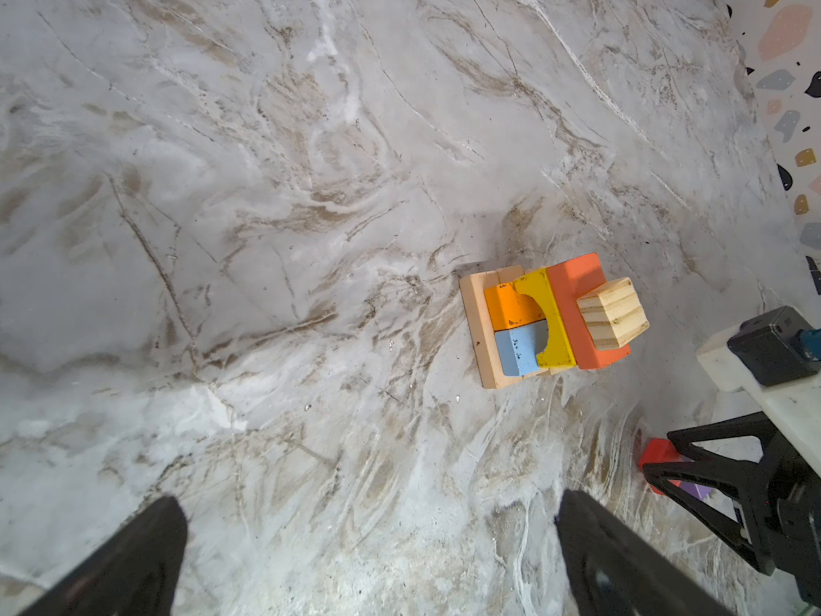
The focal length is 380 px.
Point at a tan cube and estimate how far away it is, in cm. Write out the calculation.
Location: (611, 307)
Edges: (587, 326), (640, 303)
Size in pixels = sqrt((640 - 587)**2 + (326 - 303)**2) = 58 px
True size ~ 3.3 cm
Depth = focal length * true size / size in pixels = 380 * 3.3 / 58 = 21.6 cm
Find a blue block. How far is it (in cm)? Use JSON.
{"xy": [521, 343], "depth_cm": 25.1}
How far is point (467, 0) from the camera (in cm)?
33.7
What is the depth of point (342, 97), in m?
0.27
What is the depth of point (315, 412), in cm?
22.2
